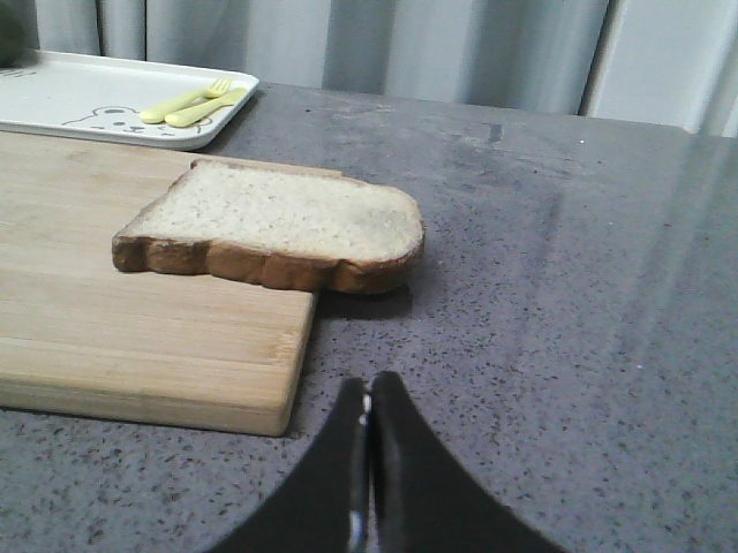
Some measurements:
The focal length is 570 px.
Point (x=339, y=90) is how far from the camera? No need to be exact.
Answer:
0.73 m.
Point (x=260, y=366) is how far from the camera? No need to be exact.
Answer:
0.21 m.
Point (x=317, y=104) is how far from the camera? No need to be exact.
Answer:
0.63 m.
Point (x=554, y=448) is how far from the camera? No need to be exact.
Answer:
0.21 m.
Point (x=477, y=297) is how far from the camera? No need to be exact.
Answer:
0.30 m.
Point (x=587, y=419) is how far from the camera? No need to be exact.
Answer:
0.23 m.
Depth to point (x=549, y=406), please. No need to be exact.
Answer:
0.23 m.
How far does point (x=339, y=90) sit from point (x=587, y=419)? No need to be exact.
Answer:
0.59 m.
